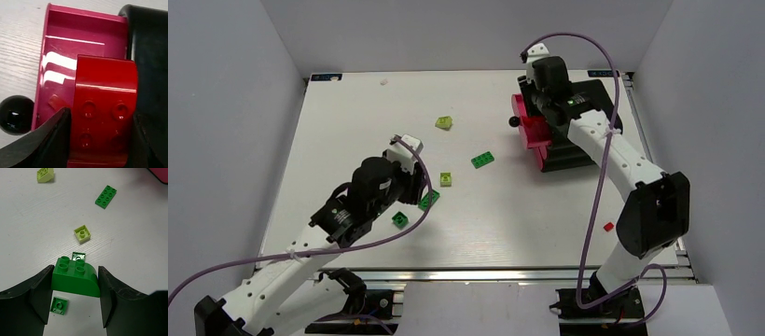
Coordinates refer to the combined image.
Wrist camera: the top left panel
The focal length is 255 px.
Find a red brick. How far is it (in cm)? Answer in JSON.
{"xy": [102, 101], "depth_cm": 13.1}
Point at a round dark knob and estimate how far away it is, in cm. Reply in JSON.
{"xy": [13, 114], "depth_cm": 18.5}
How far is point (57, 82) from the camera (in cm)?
19.9
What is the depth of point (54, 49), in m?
0.203
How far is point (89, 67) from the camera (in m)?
0.135
